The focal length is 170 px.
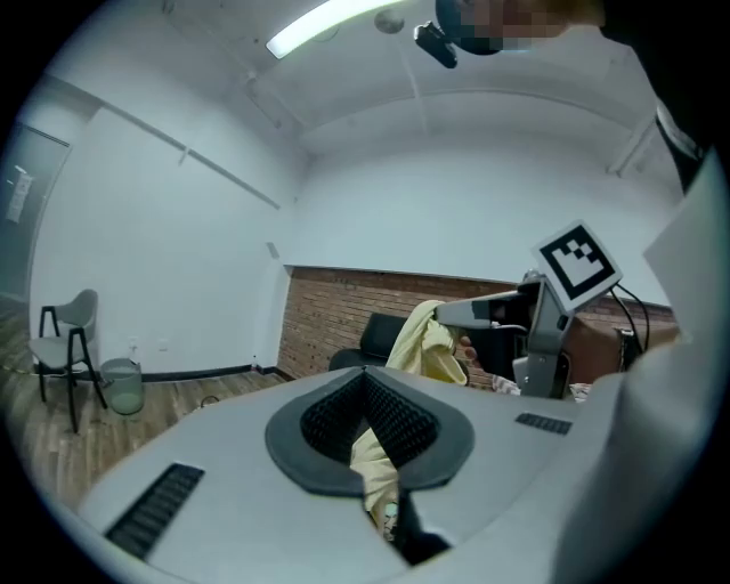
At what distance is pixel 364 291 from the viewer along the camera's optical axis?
156.6 centimetres

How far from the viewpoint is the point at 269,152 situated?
1.509 meters

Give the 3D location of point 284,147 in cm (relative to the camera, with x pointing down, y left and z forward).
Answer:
(-176.2, 94.7, 164.3)

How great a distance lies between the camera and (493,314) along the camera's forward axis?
5.51 inches

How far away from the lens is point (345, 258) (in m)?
1.545

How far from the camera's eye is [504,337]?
138 millimetres

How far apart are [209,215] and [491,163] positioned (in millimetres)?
2548

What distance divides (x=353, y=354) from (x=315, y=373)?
4.524 ft

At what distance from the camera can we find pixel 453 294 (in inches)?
48.70

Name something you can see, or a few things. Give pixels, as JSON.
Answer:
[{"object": "yellow garment", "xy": [424, 340]}]

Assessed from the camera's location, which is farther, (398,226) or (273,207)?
(273,207)

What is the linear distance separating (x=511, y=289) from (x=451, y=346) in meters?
1.338

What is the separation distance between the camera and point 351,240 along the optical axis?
5.065 feet

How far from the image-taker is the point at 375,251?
1.423m

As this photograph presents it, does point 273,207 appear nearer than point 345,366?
No

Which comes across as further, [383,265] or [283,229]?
[283,229]

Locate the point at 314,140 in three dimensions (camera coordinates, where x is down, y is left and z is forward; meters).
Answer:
(-1.889, 0.597, 1.713)

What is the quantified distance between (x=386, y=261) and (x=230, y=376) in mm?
1981
